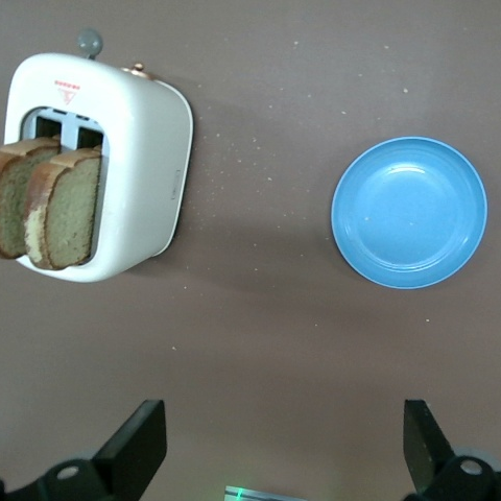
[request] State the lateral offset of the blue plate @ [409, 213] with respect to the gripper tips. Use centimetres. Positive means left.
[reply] -14.0
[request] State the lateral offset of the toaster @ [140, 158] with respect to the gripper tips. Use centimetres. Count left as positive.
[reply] 16.2
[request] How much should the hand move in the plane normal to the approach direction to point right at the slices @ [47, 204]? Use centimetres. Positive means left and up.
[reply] [20.6, 8.9]
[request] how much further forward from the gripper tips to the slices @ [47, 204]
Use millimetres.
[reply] 172
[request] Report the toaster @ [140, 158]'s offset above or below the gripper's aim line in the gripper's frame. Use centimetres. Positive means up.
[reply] 13.8
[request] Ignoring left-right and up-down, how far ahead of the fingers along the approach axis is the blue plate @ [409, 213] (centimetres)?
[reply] 38.2
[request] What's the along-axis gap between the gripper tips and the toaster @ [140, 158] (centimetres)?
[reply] 25.2
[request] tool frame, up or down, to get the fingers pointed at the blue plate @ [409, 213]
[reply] up
